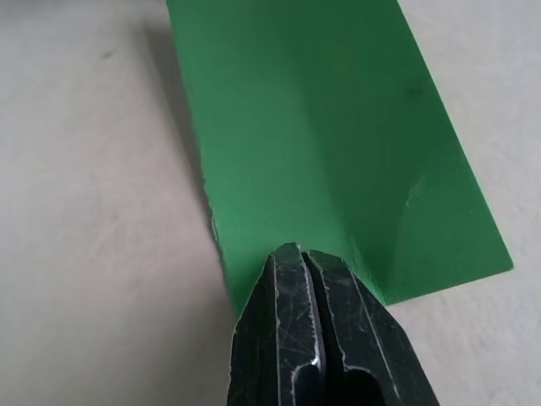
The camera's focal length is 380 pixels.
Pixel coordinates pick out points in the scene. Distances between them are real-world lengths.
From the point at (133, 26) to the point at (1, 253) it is 10.4 centimetres.
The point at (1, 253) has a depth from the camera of 11.6 centimetres.
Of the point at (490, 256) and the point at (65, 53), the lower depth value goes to the point at (490, 256).
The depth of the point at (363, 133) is 11.9 centimetres.
